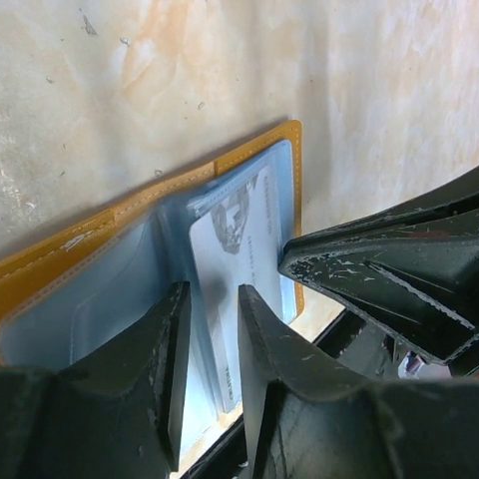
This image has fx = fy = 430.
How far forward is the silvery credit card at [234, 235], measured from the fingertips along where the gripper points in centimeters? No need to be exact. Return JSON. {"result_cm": 2}
